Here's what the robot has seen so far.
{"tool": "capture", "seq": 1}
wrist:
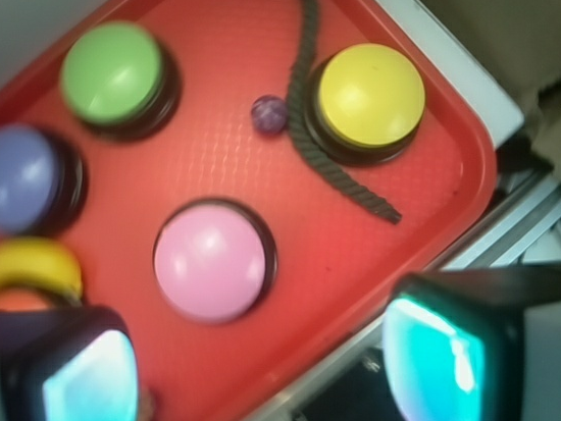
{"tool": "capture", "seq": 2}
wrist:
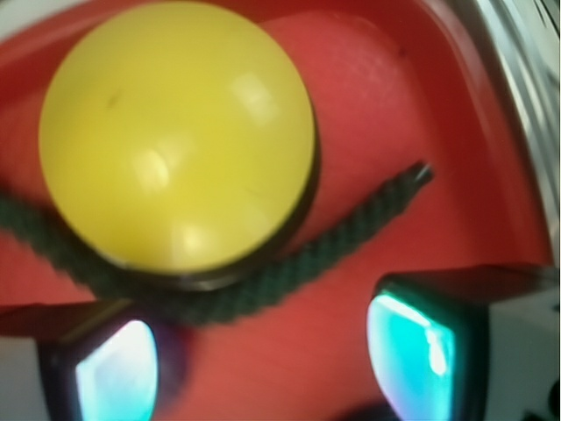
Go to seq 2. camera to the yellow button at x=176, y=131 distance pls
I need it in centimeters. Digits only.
6.5
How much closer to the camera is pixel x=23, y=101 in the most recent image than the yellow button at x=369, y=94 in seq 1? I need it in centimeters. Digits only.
12.2
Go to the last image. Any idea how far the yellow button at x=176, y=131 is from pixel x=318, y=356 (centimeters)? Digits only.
9.1
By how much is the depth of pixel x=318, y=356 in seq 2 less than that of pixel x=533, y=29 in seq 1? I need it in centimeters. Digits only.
11.4
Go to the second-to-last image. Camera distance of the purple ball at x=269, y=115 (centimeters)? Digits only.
23.5
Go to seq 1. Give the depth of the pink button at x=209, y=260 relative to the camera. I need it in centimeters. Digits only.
21.4
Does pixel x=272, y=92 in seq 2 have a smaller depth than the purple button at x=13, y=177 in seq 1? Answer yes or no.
Yes.
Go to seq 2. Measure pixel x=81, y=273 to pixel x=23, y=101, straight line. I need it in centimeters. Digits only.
6.5
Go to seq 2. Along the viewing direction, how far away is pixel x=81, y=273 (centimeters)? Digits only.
9.0
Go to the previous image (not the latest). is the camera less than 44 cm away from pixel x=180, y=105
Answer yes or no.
Yes.
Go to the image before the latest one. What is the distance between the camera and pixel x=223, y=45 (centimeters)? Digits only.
25.6
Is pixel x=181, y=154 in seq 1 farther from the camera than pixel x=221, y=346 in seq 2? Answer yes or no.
Yes.
